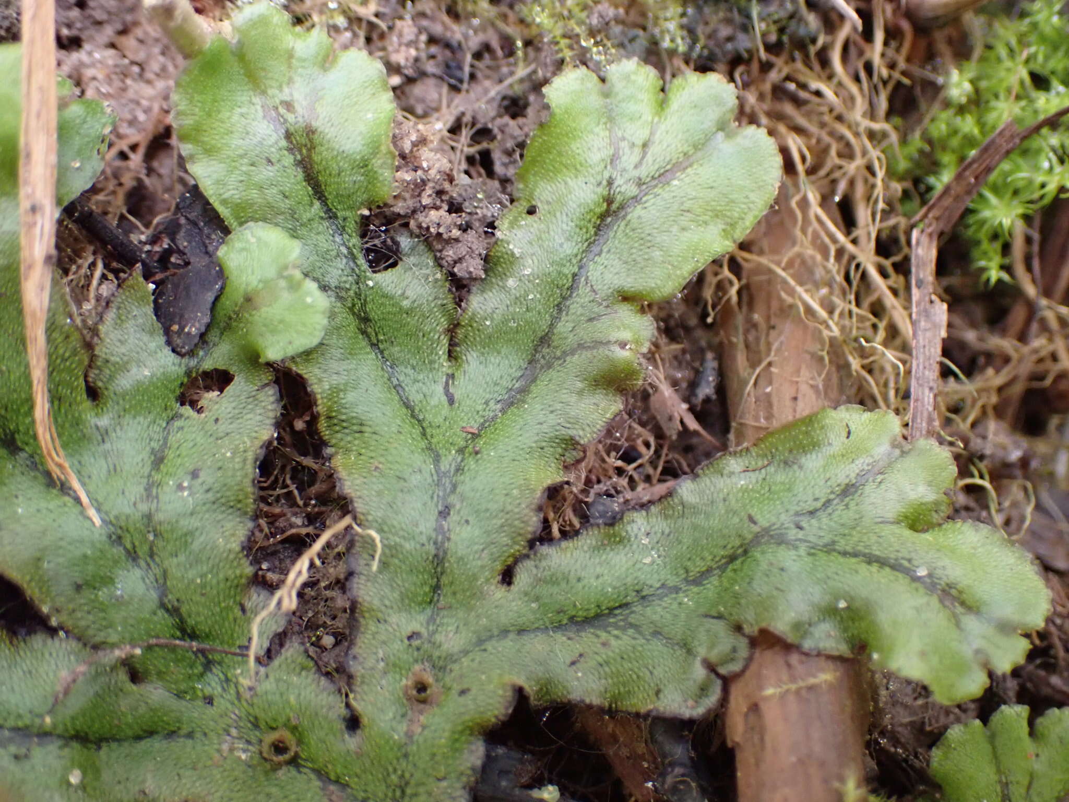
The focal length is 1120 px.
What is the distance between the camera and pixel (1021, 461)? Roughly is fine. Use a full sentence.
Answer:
Relative to the camera, pixel (1021, 461) sits at a depth of 11 cm.
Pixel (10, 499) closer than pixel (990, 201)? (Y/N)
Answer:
Y
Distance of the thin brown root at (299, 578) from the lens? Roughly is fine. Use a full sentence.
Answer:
The range from the camera to the thin brown root at (299, 578) is 7 cm.
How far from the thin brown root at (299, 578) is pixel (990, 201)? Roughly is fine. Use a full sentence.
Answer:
Between pixel (990, 201) and the thin brown root at (299, 578), the distance is 7 cm.
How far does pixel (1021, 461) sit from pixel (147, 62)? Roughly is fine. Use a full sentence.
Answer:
The straight-line distance between pixel (147, 62) and pixel (1021, 461) is 9 cm.
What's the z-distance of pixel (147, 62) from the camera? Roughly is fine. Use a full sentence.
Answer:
From where the picture was taken, pixel (147, 62) is about 9 cm away.
